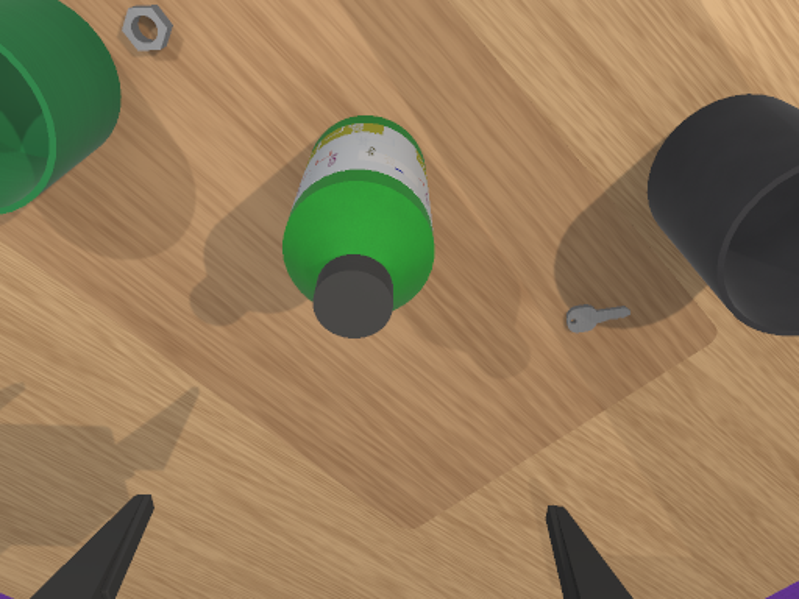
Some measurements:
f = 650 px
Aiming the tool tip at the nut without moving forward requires 12.1 centimetres left and 6.8 centimetres up.
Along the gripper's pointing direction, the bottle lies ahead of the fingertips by 12.9 centimetres.
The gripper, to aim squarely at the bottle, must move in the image up.
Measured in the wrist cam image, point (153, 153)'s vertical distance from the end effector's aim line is 0.5 centimetres up.
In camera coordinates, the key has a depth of 40.9 centimetres.
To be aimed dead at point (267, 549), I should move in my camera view down.
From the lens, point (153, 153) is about 35.7 centimetres away.
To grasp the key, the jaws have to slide right.
